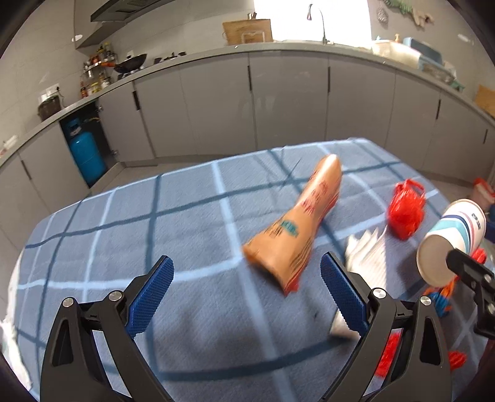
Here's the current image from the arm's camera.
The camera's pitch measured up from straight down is 48°.
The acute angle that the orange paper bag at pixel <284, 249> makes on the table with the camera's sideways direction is 45°.
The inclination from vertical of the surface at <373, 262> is 68°.
